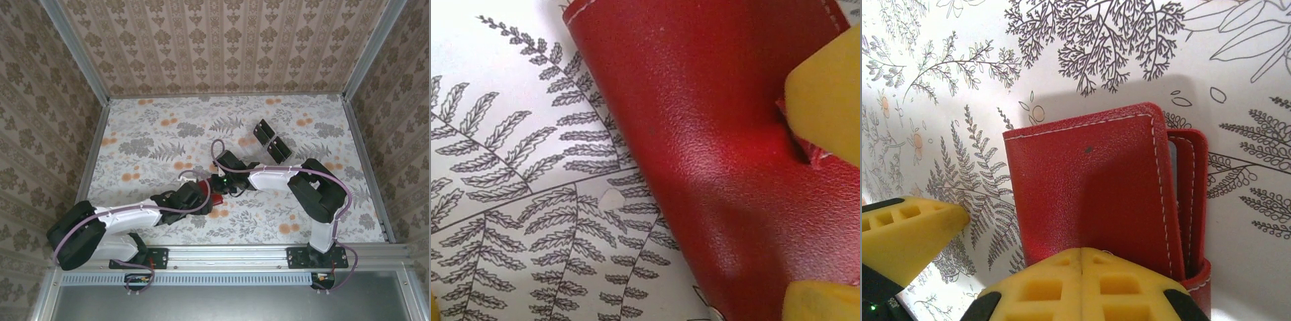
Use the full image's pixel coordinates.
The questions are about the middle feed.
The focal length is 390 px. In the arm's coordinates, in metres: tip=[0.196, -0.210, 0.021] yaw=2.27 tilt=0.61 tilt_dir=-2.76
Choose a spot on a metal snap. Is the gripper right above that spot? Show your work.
Metal snap: at (718, 317)
Going straight down, the gripper lands at: (613, 287)
Offset right in the picture ~ 0.026 m
Offset up in the picture ~ -0.008 m
Picture right, in the arm's axes = (cos(yaw), sin(yaw)) = (cos(2.27), sin(2.27)) = (-0.644, 0.765)
Picture up, in the arm's axes = (-sin(yaw), cos(yaw)) = (-0.765, -0.644)
Move = offset right * picture right + offset up * picture up = 0.026 * (-0.644, 0.765) + (-0.008) * (-0.765, -0.644) = (-0.011, 0.025) m
Target = tip + move = (0.196, -0.210) + (-0.011, 0.025) = (0.185, -0.185) m
Length of the move = sqrt((-0.011)**2 + 0.025**2) = 0.027 m
Lined up (within 0.02 m)? 0.027 >= 0.02, so no
